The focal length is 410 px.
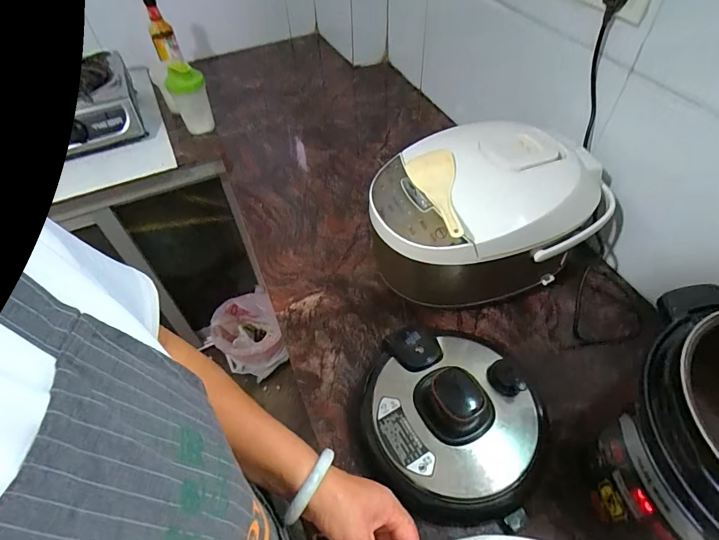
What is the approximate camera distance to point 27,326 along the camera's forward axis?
0.201 m

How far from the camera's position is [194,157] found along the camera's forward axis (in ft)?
3.562

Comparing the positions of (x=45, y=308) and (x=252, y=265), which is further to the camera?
(x=252, y=265)

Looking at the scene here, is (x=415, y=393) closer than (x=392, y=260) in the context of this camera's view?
Yes

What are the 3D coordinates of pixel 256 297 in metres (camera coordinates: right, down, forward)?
(-0.375, 0.098, 1.474)

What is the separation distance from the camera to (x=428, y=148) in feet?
2.162

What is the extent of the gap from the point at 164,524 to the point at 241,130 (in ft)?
3.535

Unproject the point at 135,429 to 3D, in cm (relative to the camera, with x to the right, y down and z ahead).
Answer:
(-12.2, 8.7, 22.2)

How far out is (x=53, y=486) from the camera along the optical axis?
18.0 centimetres

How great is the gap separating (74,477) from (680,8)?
744 millimetres

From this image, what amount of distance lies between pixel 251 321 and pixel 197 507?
1318 millimetres

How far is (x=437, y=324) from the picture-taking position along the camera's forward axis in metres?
0.667

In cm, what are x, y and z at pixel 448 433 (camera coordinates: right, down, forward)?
(11.2, 20.4, 50.9)

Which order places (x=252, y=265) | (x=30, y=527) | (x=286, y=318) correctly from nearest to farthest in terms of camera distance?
(x=30, y=527) < (x=286, y=318) < (x=252, y=265)

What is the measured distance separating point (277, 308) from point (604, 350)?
53.9cm

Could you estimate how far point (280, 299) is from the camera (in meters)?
0.712

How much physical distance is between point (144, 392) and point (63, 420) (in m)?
0.053

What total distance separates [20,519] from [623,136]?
30.07 inches

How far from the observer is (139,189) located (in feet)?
3.278

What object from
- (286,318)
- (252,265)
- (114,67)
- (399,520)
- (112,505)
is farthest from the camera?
(252,265)

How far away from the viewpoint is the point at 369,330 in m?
0.681

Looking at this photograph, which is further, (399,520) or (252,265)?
(252,265)

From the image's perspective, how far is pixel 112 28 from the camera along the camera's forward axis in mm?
1198
